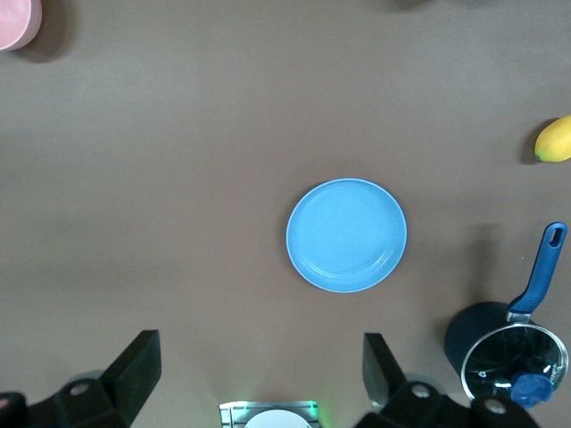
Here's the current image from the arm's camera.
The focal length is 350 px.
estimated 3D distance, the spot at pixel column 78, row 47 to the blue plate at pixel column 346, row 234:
51.2 centimetres
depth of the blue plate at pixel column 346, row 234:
58.6 centimetres
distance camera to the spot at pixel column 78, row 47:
52.1 centimetres
